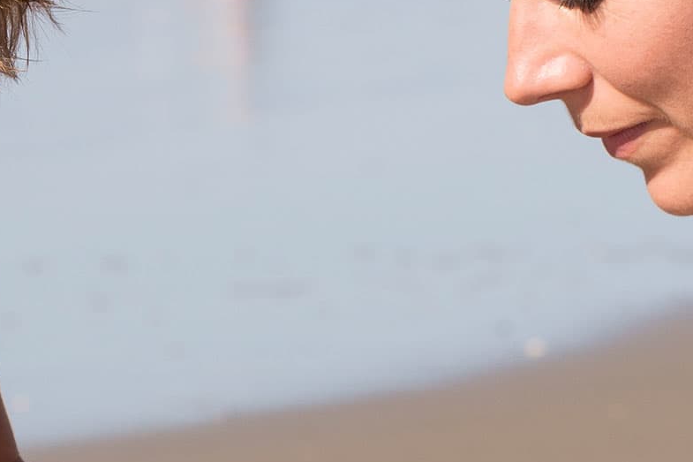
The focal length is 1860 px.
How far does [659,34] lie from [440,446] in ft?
9.24

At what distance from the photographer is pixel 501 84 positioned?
7.89m

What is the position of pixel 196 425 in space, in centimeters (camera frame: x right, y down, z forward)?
(-39, 51, 487)

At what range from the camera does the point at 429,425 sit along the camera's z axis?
16.3ft

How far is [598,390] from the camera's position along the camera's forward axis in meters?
5.21

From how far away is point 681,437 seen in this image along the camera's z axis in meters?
4.96

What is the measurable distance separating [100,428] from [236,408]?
15.2 inches

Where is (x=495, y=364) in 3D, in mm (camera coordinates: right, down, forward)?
(419, 376, 5325)

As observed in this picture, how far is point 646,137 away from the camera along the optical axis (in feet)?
7.40

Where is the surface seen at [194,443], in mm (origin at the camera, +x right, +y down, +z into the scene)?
(-391, 545, 4785)

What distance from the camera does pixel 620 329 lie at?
5597 millimetres

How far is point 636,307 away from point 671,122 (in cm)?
359

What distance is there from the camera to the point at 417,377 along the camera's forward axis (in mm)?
5205

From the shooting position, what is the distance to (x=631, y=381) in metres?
5.27

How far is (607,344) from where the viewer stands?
5499mm
